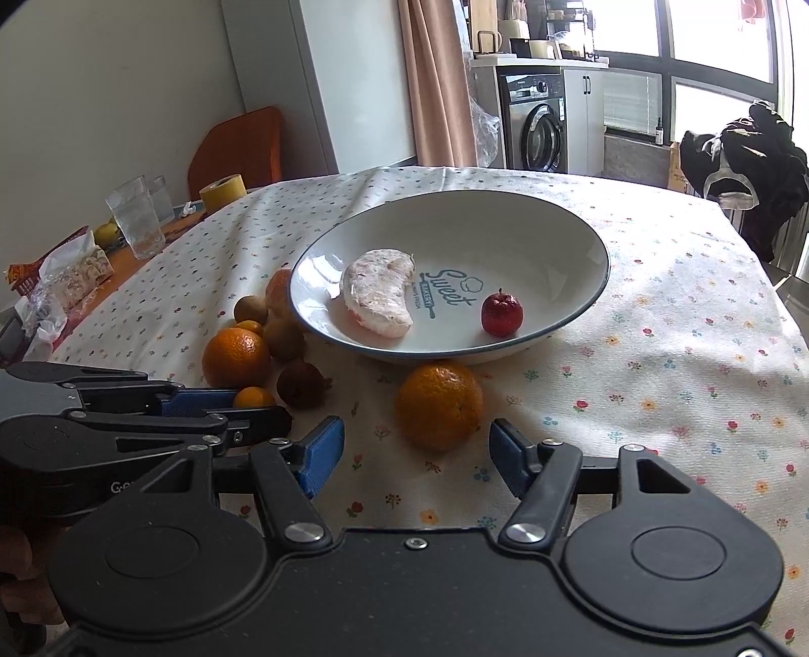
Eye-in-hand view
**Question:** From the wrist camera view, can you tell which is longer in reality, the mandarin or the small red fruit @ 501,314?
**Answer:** mandarin

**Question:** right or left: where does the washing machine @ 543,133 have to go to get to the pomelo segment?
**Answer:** left

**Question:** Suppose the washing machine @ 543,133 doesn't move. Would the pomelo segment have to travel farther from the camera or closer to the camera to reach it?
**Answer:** farther

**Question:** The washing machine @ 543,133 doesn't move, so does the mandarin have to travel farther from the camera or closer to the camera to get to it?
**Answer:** farther

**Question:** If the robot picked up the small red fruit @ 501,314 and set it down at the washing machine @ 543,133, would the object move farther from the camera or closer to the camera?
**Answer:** farther

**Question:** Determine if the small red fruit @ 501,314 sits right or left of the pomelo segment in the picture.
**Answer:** right

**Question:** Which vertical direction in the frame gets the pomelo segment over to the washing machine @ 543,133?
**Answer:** up

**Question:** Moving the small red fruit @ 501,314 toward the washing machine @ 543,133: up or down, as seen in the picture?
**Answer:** up

